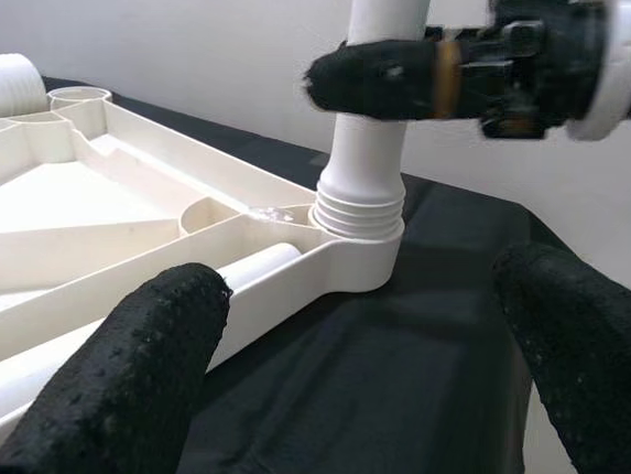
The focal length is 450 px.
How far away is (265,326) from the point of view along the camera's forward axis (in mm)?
255

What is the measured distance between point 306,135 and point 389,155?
12.34 inches

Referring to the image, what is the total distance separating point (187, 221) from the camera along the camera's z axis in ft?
0.975

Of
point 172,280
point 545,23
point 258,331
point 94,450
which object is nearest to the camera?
point 94,450

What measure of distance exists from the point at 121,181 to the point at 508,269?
377mm

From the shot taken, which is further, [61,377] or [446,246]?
[446,246]

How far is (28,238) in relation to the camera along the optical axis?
253 millimetres

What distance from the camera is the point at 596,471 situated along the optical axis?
66 millimetres

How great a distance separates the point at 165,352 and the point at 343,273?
0.739ft

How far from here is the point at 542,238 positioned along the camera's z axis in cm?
43.6

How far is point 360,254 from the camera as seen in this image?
28.1cm

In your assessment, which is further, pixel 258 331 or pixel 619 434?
pixel 258 331

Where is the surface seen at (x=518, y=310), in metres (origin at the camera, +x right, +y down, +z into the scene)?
(0.042, 0.015, 0.092)

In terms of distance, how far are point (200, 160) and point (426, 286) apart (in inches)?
8.80

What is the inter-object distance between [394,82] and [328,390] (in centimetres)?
15.5

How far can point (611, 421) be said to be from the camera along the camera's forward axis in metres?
0.065

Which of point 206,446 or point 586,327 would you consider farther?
point 206,446

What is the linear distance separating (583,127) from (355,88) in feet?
0.357

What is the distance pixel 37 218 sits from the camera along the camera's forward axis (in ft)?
1.136

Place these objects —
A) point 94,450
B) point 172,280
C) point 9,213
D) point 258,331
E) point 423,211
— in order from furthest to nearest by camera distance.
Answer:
point 423,211
point 9,213
point 258,331
point 172,280
point 94,450

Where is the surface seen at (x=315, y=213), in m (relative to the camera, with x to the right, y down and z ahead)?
(0.000, -0.015, 0.297)

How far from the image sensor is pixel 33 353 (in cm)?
18.0

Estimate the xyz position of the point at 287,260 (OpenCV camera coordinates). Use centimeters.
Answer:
(-1.6, 1.4, 26.8)
